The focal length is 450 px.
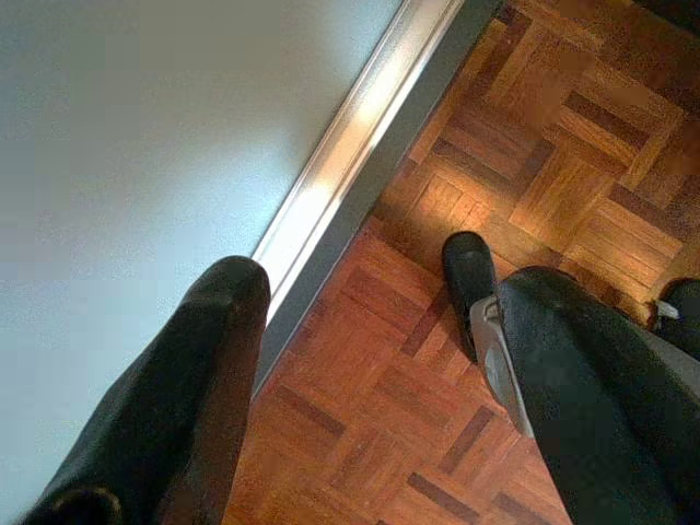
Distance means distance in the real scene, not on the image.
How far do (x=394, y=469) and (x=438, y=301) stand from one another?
26.3 centimetres

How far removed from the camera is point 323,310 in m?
0.66

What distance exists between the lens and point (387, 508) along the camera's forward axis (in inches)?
26.58

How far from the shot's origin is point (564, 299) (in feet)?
0.26

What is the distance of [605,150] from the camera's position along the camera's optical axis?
60.5cm

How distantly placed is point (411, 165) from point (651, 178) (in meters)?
0.32

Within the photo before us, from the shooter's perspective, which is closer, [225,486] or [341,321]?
[225,486]

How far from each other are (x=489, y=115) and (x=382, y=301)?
0.982 feet

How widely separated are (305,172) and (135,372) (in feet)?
1.54

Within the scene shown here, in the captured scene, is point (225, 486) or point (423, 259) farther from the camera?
point (423, 259)

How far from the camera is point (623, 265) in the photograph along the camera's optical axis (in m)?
0.62

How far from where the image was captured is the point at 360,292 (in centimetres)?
65.2

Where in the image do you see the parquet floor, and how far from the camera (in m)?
(569, 143), 0.604 m

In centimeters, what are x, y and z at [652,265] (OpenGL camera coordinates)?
(41.3, -0.3, -61.1)

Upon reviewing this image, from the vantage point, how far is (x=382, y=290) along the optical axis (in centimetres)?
64.8

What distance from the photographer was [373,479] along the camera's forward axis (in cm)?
67.4

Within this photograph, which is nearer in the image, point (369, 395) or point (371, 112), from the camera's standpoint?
point (371, 112)

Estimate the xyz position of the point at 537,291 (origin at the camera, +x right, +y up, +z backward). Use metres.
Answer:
(0.036, -0.005, -0.086)
